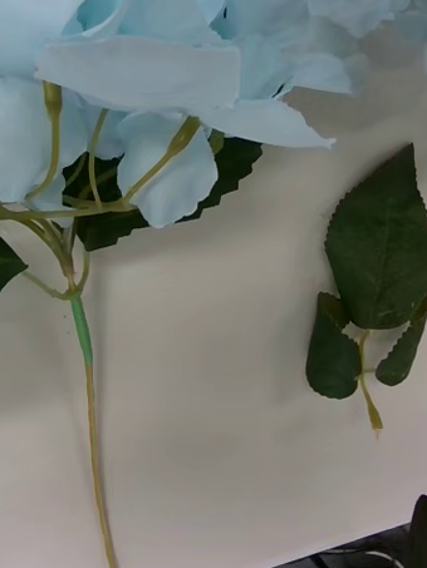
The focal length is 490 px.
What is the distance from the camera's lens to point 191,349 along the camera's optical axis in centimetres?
21.3

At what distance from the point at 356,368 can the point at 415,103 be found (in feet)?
0.359

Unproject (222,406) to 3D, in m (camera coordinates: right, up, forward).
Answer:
(0.004, -0.056, 0.227)

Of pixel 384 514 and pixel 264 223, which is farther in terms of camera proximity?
pixel 384 514

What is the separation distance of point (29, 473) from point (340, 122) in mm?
200

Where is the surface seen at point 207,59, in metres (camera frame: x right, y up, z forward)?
(-0.001, 0.040, 0.086)

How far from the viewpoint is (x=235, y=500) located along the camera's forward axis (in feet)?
0.813

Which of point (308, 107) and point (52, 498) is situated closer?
point (308, 107)

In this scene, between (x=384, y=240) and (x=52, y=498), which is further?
(x=52, y=498)

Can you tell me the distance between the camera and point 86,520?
0.234 meters

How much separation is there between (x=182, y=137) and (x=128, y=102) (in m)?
0.024

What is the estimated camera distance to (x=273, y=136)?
0.107 meters

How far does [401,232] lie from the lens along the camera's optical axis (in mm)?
198

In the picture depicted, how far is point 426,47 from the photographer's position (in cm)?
18.8

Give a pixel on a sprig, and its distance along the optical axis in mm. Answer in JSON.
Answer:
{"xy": [377, 270], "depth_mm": 196}

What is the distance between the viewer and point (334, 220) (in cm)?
19.9

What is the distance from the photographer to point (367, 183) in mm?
199

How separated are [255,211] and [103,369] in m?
0.092
